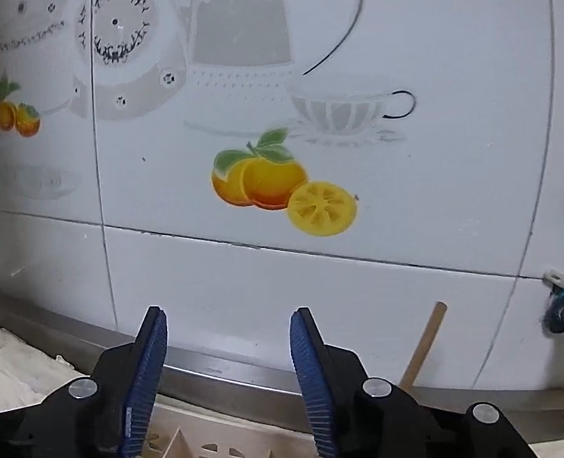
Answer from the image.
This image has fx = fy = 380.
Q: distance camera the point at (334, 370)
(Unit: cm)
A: 9.1 cm
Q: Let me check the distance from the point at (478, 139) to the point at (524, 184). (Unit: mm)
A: 47 mm
